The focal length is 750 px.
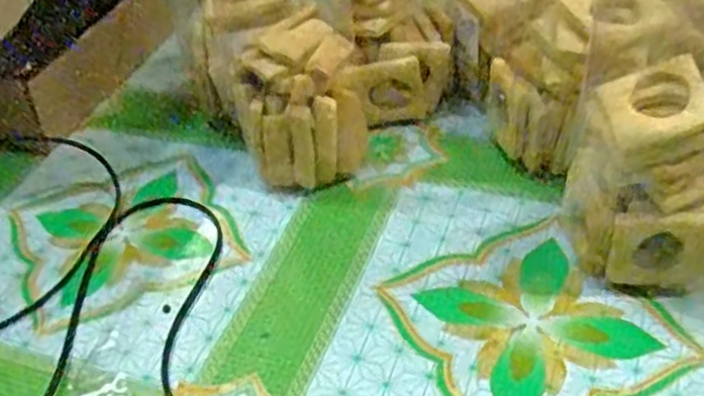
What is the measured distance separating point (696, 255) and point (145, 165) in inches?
16.17

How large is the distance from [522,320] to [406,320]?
0.236 feet

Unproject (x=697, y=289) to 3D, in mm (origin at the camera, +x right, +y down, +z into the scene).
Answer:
(216, 58, 468)

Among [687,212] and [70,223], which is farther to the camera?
[70,223]

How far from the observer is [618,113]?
1.357ft

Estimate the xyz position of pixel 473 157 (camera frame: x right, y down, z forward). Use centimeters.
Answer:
(9.3, -3.1, 58.3)

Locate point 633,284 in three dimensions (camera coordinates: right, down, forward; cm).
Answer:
(17.5, 5.4, 46.3)

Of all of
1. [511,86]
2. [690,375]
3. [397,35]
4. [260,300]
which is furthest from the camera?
[397,35]

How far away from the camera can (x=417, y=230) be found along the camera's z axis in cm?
52.5

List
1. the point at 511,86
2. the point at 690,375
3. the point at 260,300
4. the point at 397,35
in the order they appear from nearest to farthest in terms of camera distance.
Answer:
the point at 690,375, the point at 260,300, the point at 511,86, the point at 397,35

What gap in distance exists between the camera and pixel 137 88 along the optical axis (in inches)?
27.51

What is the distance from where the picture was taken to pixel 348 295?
483mm

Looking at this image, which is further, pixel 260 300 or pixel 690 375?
pixel 260 300

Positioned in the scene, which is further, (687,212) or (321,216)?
(321,216)

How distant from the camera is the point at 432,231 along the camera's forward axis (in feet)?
1.715

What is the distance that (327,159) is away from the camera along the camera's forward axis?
54.7 centimetres

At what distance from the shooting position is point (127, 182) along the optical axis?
0.587 meters

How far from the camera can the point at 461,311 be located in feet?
1.531

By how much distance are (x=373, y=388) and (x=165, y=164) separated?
0.280m

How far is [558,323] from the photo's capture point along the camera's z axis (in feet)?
1.494

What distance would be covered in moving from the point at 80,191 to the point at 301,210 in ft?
0.587

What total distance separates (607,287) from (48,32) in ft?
1.485

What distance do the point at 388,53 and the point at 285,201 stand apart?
0.140 m
